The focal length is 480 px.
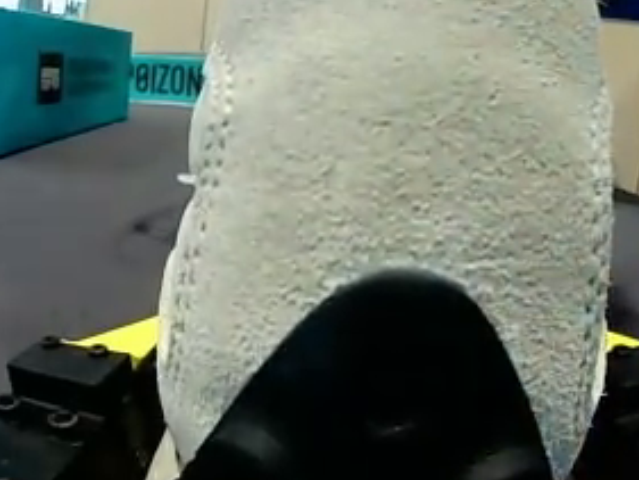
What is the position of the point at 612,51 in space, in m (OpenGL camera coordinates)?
(1.425, 0.857, -1.880)

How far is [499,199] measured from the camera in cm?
5.2

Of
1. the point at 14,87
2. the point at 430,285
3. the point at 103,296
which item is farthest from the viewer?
the point at 14,87

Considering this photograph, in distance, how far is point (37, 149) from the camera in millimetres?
431

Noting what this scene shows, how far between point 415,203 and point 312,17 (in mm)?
27

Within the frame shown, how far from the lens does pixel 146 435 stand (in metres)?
0.080

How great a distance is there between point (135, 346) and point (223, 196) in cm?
4.5

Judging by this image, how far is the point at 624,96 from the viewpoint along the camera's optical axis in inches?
76.79

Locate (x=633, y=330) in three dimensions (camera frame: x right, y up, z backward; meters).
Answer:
(0.132, -0.047, -0.174)

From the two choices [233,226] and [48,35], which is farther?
[48,35]

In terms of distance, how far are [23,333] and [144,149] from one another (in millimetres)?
379

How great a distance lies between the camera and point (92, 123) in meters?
0.581

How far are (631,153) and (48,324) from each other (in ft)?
8.384

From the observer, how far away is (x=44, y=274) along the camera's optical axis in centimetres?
19.7

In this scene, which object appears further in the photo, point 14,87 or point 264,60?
point 14,87

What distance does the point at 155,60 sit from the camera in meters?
1.520

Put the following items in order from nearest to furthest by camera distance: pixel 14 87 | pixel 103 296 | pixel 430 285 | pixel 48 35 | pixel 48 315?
pixel 430 285 < pixel 48 315 < pixel 103 296 < pixel 14 87 < pixel 48 35

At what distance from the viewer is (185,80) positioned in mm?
1542

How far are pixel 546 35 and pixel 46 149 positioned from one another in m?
0.498

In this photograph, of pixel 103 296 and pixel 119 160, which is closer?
pixel 103 296

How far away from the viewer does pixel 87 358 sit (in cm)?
7.7

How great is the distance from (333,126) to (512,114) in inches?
0.84

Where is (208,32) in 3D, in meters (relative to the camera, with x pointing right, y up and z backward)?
(-0.602, 1.049, -2.291)
